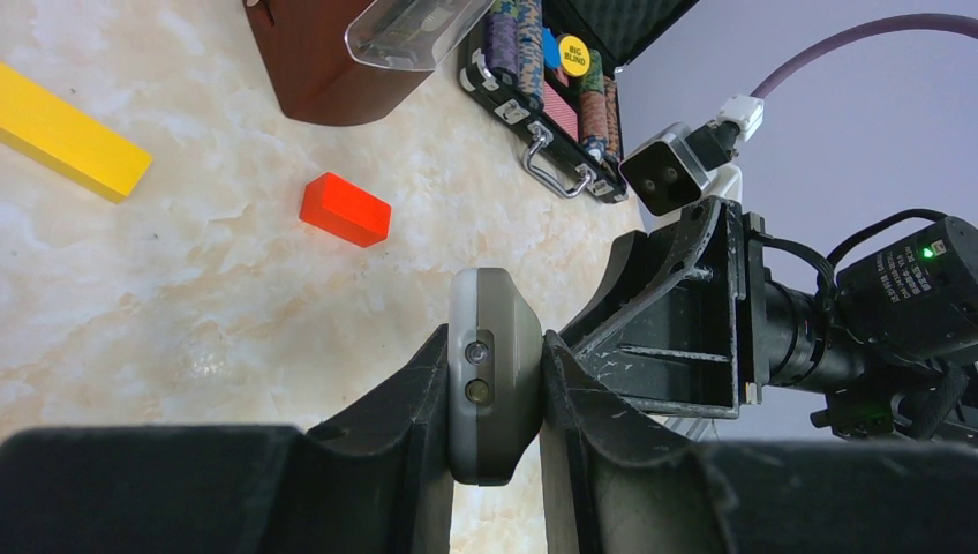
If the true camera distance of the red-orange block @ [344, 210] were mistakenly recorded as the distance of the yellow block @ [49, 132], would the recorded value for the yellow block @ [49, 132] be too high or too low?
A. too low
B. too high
B
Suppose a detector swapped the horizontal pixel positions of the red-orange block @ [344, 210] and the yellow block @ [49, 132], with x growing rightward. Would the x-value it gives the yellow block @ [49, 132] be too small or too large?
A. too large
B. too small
A
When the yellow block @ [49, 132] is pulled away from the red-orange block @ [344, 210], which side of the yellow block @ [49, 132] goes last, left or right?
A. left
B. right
B
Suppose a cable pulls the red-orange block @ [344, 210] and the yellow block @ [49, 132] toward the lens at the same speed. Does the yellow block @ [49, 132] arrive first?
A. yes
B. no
A
